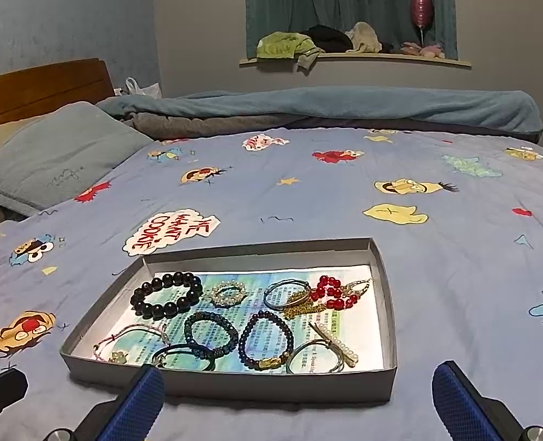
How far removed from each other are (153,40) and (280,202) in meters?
2.345

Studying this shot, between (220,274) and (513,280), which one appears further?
(220,274)

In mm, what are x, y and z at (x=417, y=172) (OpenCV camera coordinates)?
(313, -113, 678)

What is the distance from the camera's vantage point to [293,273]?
380mm

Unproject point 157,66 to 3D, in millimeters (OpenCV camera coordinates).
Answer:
(-889, -1232, 2326)

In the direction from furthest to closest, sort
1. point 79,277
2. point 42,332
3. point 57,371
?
1. point 79,277
2. point 42,332
3. point 57,371

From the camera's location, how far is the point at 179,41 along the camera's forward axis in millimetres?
2265

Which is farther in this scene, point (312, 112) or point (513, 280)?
point (312, 112)

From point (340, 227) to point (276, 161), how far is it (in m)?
0.425

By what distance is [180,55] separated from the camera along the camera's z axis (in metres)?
2.316

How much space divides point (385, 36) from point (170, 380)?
298.4cm

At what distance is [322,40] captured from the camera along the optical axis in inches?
85.82

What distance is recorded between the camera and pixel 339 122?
1.196 metres

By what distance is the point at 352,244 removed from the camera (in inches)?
14.41

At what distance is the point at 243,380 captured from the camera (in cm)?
21.1

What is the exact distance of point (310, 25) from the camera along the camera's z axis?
8.232ft

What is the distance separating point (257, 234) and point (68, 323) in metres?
0.291

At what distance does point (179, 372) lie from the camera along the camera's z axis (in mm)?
219

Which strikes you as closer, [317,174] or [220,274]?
[220,274]

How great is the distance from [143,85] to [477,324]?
97.09 inches

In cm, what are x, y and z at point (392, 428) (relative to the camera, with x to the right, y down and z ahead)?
(8.0, 13.5, 17.9)

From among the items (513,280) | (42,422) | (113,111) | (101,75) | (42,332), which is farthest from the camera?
(101,75)

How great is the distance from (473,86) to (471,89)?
22 millimetres
